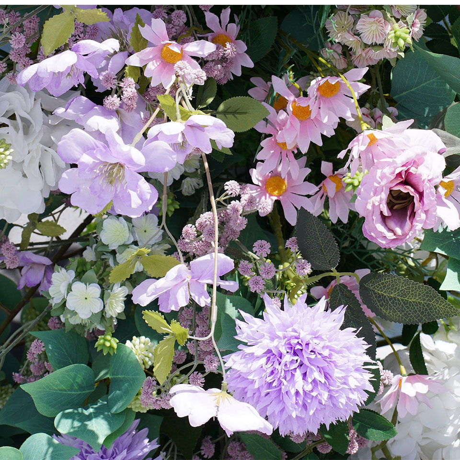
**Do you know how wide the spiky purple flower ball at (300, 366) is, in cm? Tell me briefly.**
It measures about 9.0cm.

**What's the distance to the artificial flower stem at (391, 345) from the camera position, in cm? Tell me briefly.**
Somewhere near 55.4cm.

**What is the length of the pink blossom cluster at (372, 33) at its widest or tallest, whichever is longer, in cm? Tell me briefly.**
around 7.2cm

